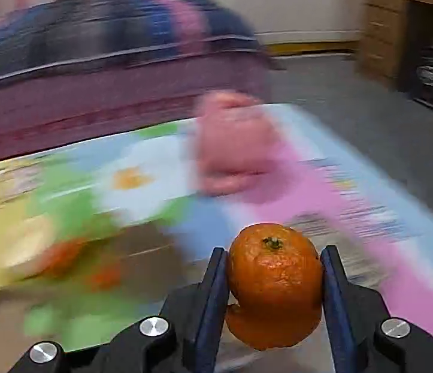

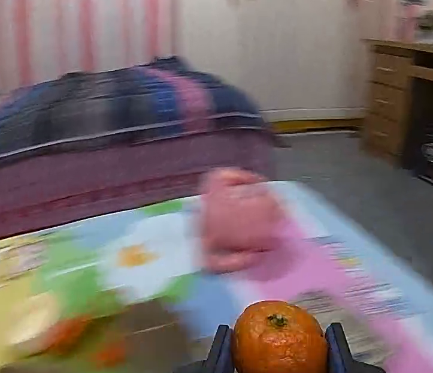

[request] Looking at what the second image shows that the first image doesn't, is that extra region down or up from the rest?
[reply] Up.
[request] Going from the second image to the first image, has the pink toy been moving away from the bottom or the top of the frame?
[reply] The bottom.
